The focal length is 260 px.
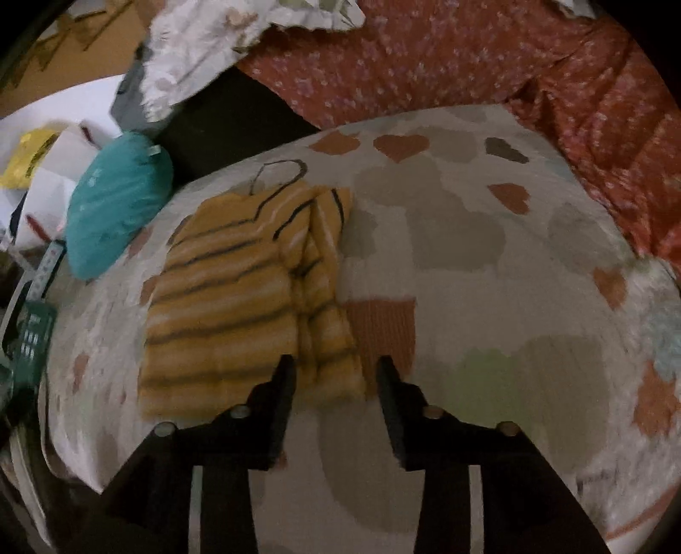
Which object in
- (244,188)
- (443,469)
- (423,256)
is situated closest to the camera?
(443,469)

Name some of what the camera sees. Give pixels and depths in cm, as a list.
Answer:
- quilt [489,264]: 23.0 cm

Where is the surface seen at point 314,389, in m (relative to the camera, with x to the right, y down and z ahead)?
(-0.016, 0.071, 0.185)

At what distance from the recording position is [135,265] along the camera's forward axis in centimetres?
41.8

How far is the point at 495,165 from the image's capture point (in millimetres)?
294

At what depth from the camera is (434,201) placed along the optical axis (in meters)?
0.29

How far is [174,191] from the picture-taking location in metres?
0.53

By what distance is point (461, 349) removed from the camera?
0.20 m

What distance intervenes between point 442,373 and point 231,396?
16.6 centimetres

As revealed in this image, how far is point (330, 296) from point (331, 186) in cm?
20.2

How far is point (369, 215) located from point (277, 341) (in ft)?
0.63

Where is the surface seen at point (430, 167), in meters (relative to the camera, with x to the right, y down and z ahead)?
(0.132, -0.175, 0.317)

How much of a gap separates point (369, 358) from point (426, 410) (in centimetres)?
13.6

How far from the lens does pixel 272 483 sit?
171 mm

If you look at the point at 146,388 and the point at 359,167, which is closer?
the point at 146,388

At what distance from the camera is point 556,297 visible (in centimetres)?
18.9

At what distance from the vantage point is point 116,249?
0.44m

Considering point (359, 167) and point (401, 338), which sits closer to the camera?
point (401, 338)
